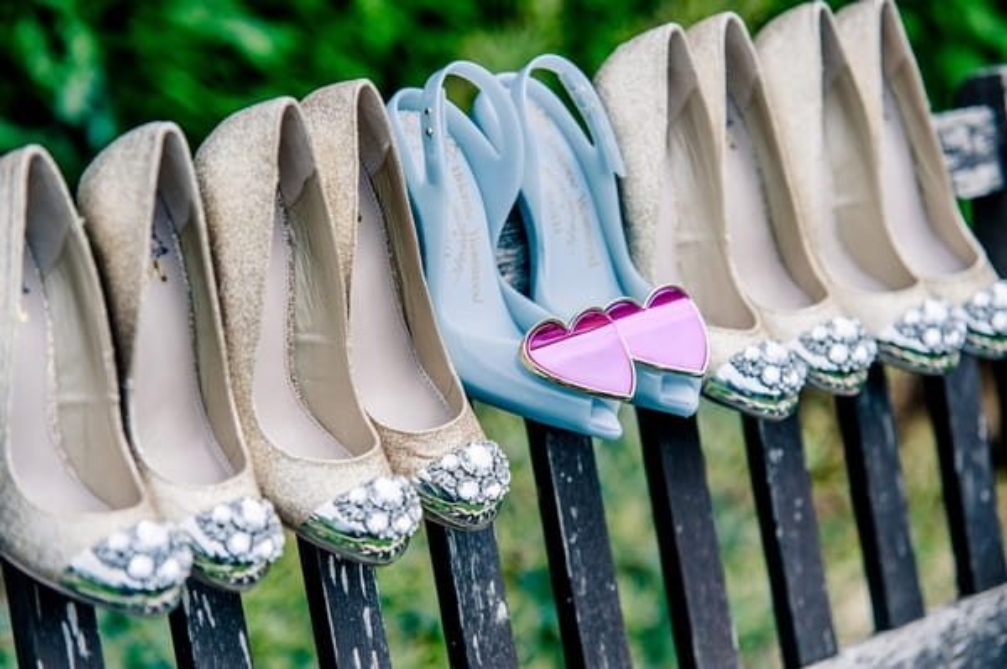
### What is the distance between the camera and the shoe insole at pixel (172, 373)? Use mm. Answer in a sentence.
In this image, the depth of the shoe insole at pixel (172, 373) is roughly 909 mm.

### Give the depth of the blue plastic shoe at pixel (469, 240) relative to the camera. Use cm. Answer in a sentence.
The z-distance from the camera to the blue plastic shoe at pixel (469, 240) is 99.4 cm.

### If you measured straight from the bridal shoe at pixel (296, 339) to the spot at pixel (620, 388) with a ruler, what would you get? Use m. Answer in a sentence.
The Euclidean distance from the bridal shoe at pixel (296, 339) to the spot at pixel (620, 388) measures 0.161 m.

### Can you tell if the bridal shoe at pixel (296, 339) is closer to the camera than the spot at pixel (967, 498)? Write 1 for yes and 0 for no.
1

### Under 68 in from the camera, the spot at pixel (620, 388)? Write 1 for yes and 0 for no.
1

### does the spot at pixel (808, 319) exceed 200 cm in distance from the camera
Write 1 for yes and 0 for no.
0

